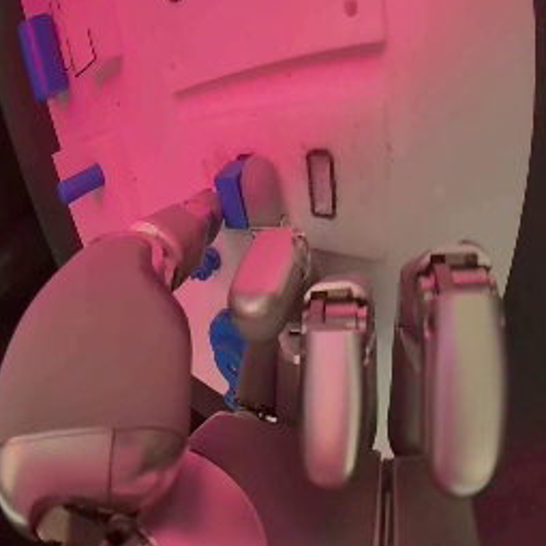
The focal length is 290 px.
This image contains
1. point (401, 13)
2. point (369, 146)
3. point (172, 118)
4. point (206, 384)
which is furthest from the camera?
point (206, 384)

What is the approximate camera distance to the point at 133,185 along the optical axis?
0.195m

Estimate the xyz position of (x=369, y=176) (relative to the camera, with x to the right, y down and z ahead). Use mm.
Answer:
(37, -29, 107)

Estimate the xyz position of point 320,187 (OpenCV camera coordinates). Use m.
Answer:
(0.020, -0.028, 0.118)

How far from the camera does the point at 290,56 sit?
97mm

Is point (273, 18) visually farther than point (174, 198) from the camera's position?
No

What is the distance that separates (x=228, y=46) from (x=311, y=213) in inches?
2.66

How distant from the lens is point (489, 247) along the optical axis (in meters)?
0.098

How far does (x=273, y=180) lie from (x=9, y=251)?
43.65 inches

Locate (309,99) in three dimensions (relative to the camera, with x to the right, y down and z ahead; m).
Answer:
(0.015, -0.053, 0.106)

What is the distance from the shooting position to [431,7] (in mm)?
73

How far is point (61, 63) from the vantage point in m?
0.173

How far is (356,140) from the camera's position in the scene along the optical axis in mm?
103

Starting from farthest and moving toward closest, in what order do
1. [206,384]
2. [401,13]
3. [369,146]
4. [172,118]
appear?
1. [206,384]
2. [172,118]
3. [369,146]
4. [401,13]

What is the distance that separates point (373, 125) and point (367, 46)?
0.90 inches

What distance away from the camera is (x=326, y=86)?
103 mm

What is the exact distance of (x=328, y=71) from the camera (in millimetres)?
100

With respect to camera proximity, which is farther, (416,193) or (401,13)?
(416,193)

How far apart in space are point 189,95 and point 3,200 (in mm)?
1034

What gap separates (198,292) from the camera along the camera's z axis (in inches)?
8.60

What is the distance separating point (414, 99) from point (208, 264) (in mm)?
134

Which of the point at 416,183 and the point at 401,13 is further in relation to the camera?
the point at 416,183

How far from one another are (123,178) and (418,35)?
19.7 centimetres
